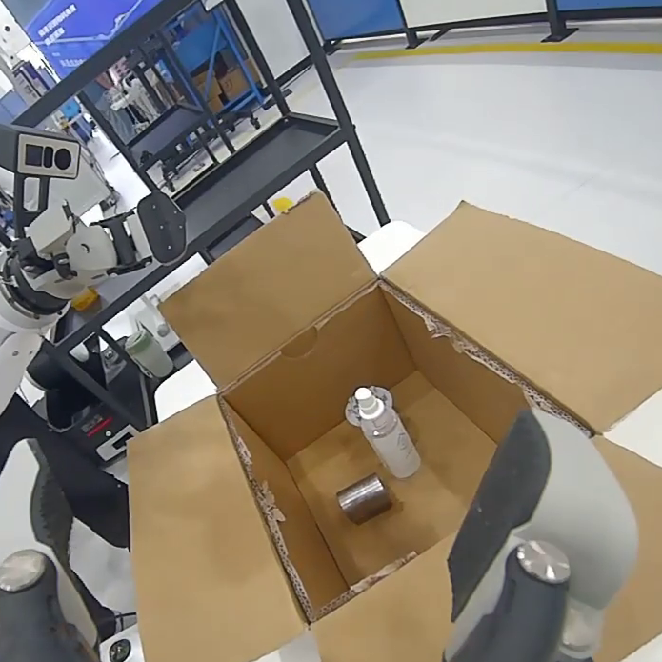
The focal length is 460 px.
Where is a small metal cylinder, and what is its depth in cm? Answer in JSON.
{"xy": [361, 500], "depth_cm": 49.7}
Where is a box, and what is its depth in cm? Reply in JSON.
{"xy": [500, 315], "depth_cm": 38.4}
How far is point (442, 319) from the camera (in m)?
0.426
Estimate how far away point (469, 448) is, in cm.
50.3
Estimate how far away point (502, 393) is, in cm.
38.7
